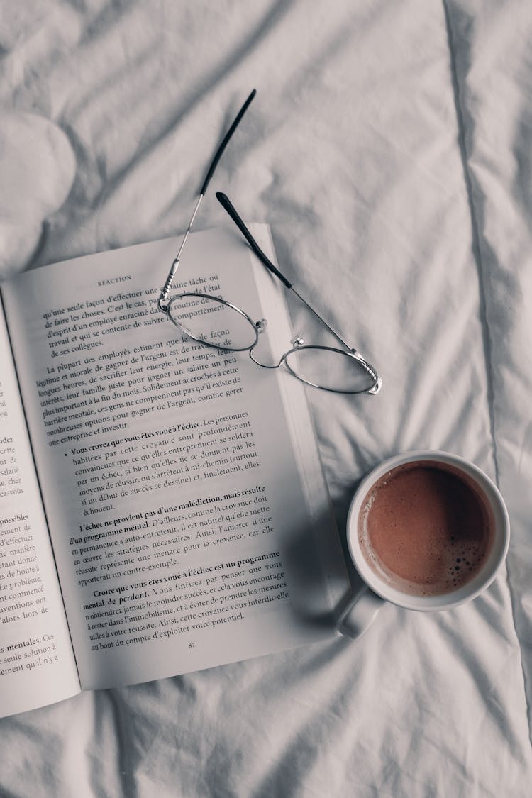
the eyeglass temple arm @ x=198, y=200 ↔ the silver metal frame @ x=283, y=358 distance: 95 mm.
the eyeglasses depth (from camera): 606 mm.
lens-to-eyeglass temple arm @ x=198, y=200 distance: 614 mm.
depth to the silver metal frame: 606 mm.
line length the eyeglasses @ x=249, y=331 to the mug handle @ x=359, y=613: 155 mm.
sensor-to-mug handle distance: 581 mm.
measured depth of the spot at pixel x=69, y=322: 604 mm.
